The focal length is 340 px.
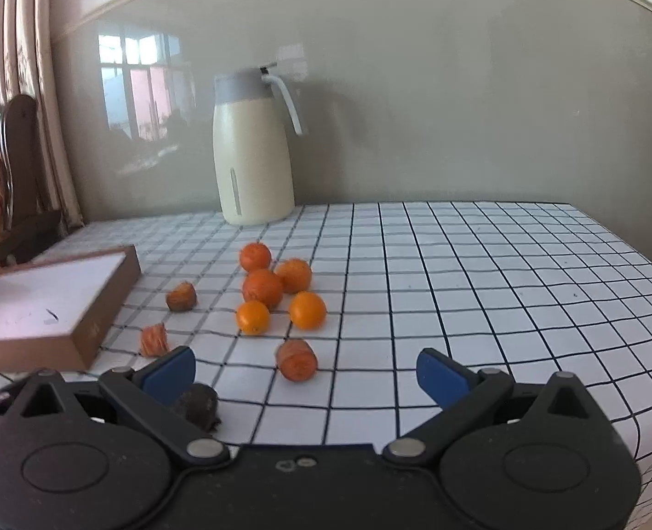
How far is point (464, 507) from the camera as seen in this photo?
0.04 m

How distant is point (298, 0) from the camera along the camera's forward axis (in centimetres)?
51.5

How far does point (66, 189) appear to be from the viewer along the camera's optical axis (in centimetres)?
69.5

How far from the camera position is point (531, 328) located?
277 millimetres

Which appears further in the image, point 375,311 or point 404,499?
point 375,311

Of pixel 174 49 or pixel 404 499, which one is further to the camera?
pixel 174 49

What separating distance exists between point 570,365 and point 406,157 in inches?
19.70

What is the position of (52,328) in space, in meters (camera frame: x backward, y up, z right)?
(-0.318, -0.078, -0.336)

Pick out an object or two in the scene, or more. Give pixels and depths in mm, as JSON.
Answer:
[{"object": "grey lid", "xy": [243, 88], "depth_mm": 487}, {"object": "brown box", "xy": [100, 320], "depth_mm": 302}, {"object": "brownish chunk", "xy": [181, 297], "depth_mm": 346}]

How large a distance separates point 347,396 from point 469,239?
32.7 centimetres

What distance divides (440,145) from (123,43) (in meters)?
0.74

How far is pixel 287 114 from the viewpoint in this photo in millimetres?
599

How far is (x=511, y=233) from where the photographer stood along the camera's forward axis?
18.68 inches

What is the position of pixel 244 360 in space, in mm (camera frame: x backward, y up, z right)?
(-278, -81, -68)

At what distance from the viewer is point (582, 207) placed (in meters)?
0.61

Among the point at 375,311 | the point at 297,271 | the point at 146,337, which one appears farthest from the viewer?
the point at 297,271

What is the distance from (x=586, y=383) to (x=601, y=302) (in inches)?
5.50

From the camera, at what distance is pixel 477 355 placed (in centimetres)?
25.7
